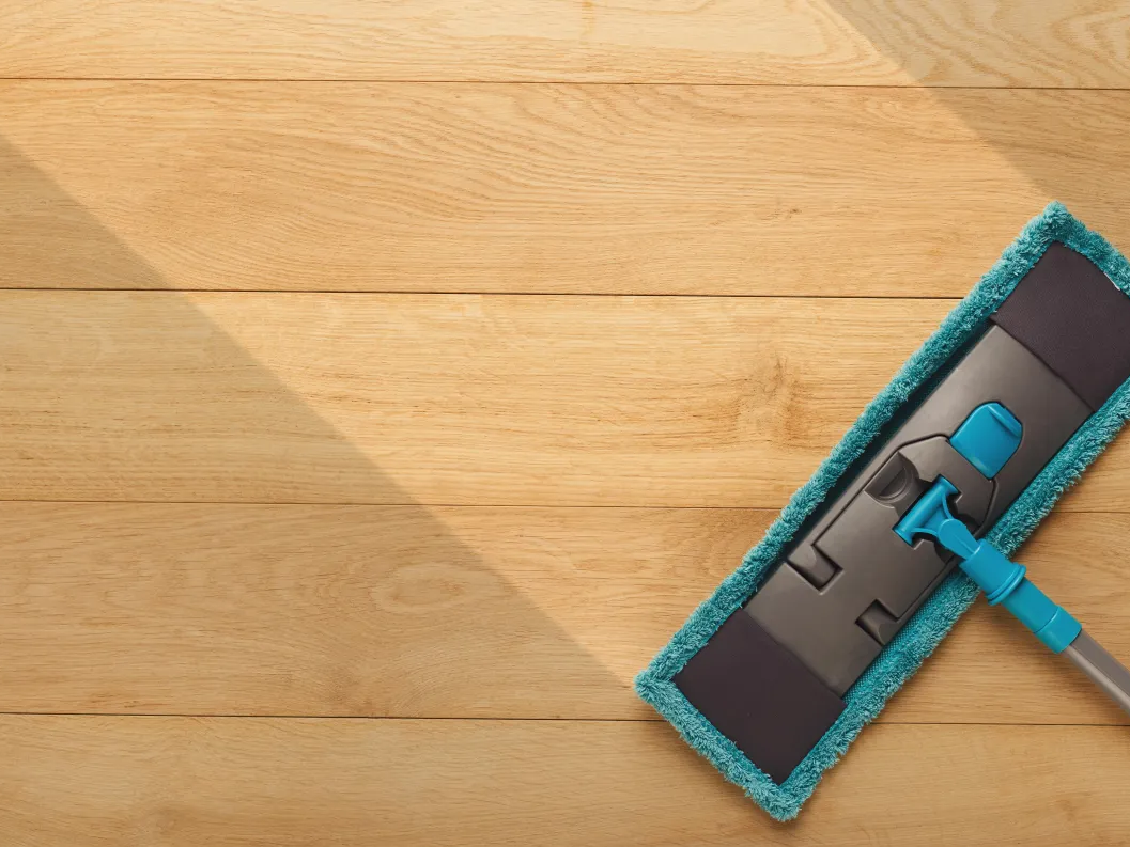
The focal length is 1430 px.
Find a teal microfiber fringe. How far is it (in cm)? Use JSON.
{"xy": [958, 582], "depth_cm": 95.3}
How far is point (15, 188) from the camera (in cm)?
99.5
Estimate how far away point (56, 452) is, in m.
0.98
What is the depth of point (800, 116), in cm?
99.2
